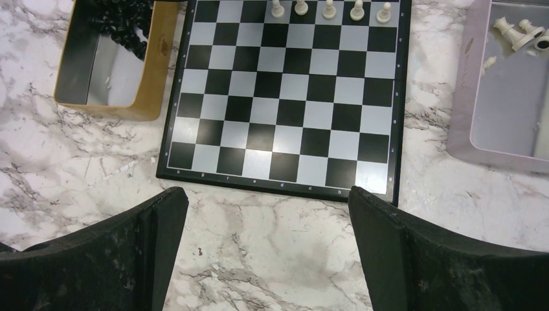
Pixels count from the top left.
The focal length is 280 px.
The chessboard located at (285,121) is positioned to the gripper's right.
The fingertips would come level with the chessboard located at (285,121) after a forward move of 160 millimeters.
